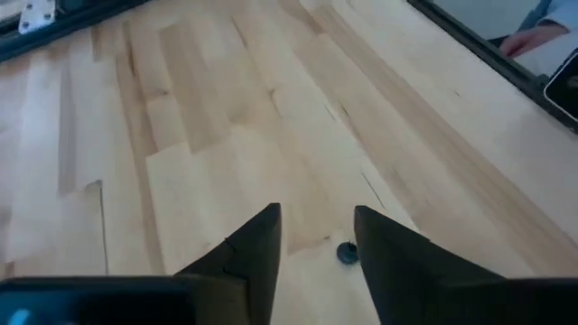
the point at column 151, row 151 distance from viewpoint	277 millimeters
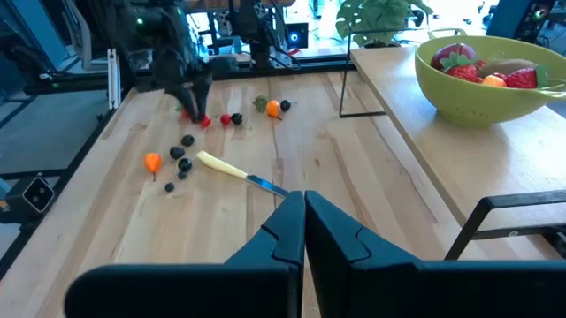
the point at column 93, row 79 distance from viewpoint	767 millimeters
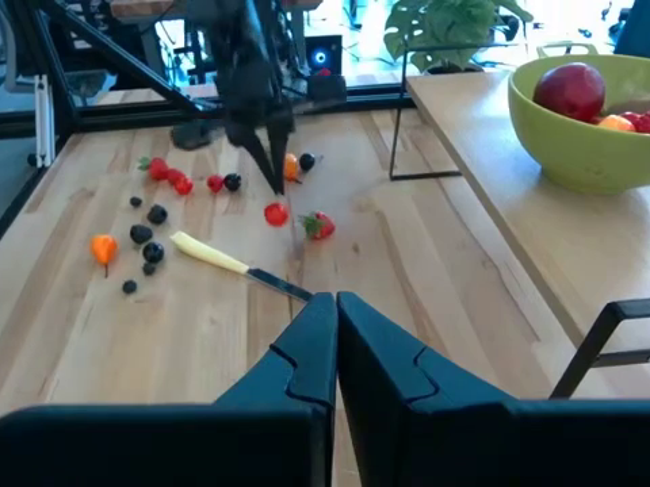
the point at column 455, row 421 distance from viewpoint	49 millimeters
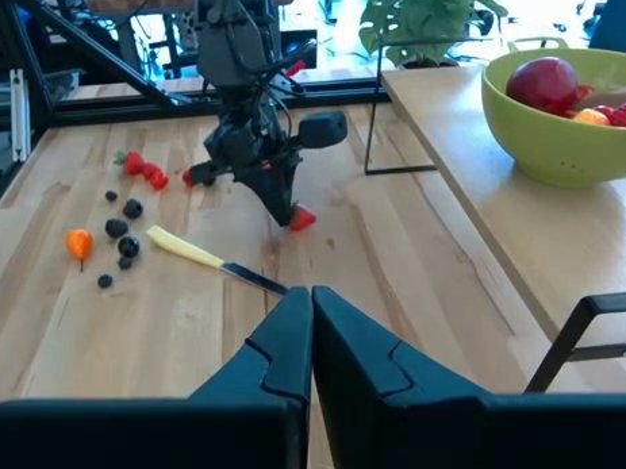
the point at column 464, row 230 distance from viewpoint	540 millimeters
